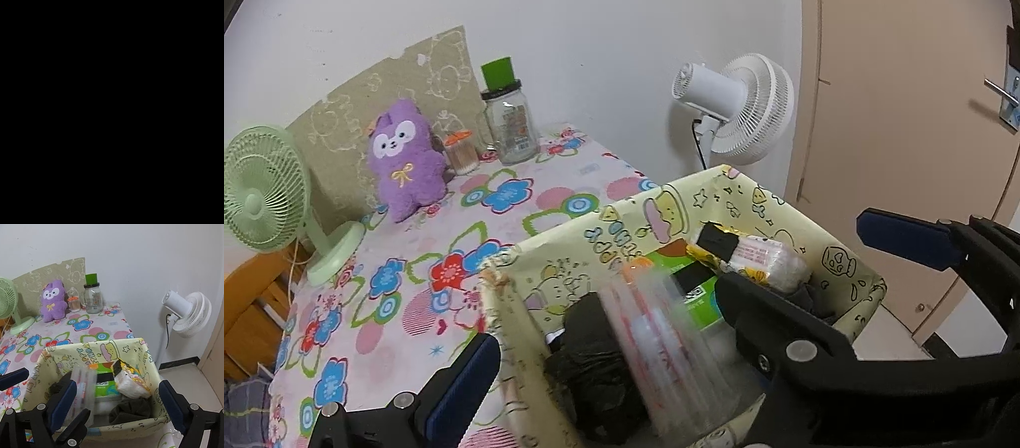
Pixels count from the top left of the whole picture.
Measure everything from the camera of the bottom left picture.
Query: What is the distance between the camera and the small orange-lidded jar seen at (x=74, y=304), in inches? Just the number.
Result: 23.2
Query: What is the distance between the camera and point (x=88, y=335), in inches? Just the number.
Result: 16.4
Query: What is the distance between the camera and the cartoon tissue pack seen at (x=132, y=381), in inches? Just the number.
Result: 5.7
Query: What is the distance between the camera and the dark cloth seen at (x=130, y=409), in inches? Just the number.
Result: 5.3
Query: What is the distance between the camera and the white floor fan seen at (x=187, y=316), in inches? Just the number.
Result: 21.4
